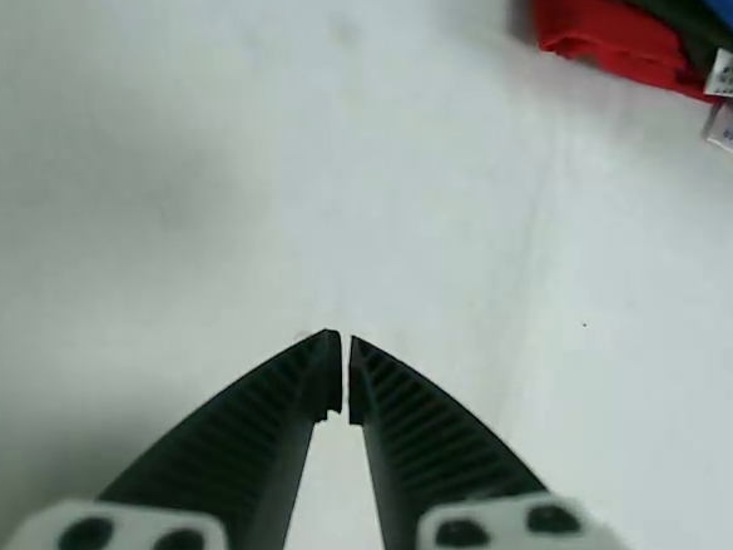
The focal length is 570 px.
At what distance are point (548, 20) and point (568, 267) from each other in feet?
0.27

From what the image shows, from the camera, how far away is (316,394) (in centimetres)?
11.8

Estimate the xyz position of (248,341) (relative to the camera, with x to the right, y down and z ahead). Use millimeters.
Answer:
(-41, 23, 198)

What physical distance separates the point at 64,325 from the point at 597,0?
0.657ft

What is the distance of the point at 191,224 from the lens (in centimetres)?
19.1

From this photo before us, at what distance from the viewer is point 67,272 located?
18.9 centimetres

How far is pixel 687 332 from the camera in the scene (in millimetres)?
213

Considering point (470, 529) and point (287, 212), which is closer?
point (470, 529)

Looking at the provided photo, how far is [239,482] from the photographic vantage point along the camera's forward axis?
8.6 cm

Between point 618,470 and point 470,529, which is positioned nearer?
point 470,529

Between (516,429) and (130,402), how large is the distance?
137mm

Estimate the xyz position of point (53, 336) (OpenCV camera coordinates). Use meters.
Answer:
(-0.106, 0.021, 0.191)

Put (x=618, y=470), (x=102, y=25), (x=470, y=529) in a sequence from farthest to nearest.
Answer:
(x=618, y=470) → (x=102, y=25) → (x=470, y=529)

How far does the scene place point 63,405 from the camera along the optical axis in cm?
19.4

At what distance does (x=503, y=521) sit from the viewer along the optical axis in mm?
77

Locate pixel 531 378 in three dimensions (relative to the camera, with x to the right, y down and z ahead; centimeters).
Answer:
(6.0, 3.8, 21.0)

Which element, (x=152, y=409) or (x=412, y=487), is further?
(x=152, y=409)

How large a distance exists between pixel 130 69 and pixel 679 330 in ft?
0.70

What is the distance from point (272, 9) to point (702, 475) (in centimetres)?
23.0

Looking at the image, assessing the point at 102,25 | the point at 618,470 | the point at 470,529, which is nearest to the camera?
the point at 470,529

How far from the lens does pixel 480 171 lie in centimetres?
19.9

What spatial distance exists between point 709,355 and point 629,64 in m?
0.11

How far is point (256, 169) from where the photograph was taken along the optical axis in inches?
7.53
